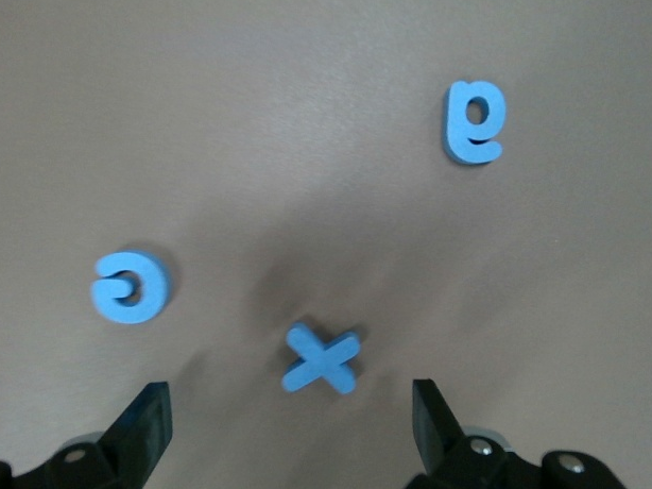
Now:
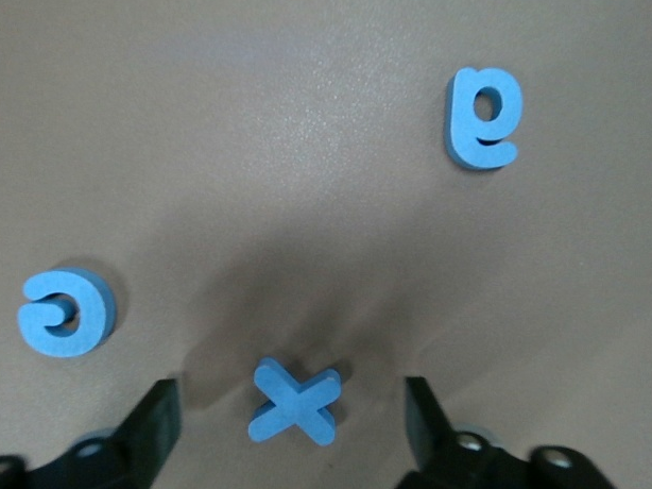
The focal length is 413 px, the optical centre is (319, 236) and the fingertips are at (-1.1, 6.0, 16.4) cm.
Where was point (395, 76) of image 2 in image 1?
[401, 87]
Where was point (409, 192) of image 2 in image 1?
[413, 184]
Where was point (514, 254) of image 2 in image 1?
[501, 234]
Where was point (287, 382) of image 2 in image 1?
[314, 342]
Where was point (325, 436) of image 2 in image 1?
[346, 386]
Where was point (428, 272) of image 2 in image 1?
[430, 249]
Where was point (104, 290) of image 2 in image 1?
[163, 268]
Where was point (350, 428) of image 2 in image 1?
[368, 379]
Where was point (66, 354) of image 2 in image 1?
[130, 321]
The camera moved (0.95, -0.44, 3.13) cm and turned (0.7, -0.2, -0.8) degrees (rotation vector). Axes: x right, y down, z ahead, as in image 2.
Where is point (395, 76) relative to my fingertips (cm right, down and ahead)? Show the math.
In image 1: (401, 87)
Lens distortion: small
With the camera's turn undone = (401, 87) rotated by (-0.7, 0.2, 0.8) degrees = (404, 94)
Parallax in y = 94 - 76 = 18 px
Pixels from centre = 94 - 236 = -142 px
Depth = (focal length · move down - pixels from centre · move ahead) / parallax = (413 · (-0.44) - (-142) · 3.13) / 18 = (-181.72 - (-444.46)) / 18 = 262.74 / 18 = 14.6 cm
Right of the camera = (x - centre x) · depth / focal length = (395 - 319) · 14.6 / 413 = 2.7 cm
Down from the camera = (y - centre y) · depth / focal length = (76 - 236) · 14.6 / 413 = -5.7 cm
Offset = (right, down, depth) - fingertips = (2.7, -5.7, 14.6) - (-1.1, 6.0, 16.4) = (3.8, -11.7, -1.8) cm
Between the fingers? no
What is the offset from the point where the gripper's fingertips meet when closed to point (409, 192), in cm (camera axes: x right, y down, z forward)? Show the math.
In image 1: (413, 184)
Lens distortion: small
With the camera's turn undone = (413, 184) rotated by (-0.7, 0.2, 0.8) degrees = (415, 190)
Parallax in x = 415 - 409 = 6 px, too small to triangulate
Depth by eye ≈ 14.9 cm
Right of the camera = (x - centre x) · depth / focal length = (409 - 319) · 14.9 / 413 = 3.2 cm
Down from the camera = (y - centre y) · depth / focal length = (192 - 236) · 14.9 / 413 = -1.6 cm
Offset = (right, down, depth) - fingertips = (3.2, -1.6, 14.9) - (-1.1, 6.0, 16.4) = (4.3, -7.6, -1.5) cm
Between the fingers? no
